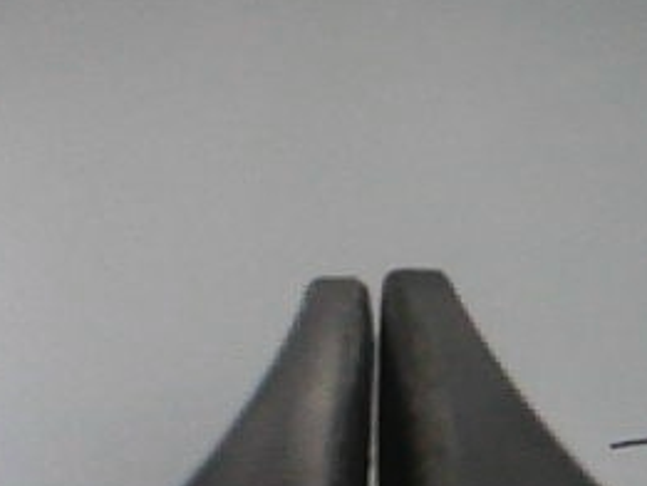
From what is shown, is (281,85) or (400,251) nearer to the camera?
(400,251)

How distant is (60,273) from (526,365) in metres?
0.80

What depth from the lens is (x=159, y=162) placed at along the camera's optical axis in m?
2.31

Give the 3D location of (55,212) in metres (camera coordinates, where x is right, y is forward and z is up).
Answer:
(-0.476, 2.218, 0.058)

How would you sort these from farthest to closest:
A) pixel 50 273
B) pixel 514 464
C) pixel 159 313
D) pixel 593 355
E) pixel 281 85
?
pixel 281 85 > pixel 50 273 > pixel 159 313 > pixel 593 355 > pixel 514 464

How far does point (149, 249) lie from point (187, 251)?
0.07 meters

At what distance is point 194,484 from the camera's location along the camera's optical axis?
0.271ft

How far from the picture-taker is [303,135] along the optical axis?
2.31 m

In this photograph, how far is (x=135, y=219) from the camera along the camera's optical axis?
2.15 metres

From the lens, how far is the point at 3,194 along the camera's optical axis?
2.30m

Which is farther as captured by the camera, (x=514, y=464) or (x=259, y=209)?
(x=259, y=209)

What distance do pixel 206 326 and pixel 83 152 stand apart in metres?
0.68

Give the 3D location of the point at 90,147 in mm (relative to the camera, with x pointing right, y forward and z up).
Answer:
(-455, 2406, 187)

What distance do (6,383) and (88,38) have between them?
1263 mm

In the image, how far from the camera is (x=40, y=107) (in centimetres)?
260.0

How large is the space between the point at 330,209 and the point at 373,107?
0.36 m

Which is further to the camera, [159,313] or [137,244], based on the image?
[137,244]

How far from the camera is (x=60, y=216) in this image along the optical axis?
2.20 m

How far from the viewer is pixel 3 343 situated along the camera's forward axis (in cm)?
191.0

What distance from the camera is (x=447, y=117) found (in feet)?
7.47

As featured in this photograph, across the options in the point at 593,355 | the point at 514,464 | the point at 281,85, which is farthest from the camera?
the point at 281,85

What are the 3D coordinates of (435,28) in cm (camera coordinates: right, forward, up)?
(24.3, 262.4, 46.4)

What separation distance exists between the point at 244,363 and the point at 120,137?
80.9 cm
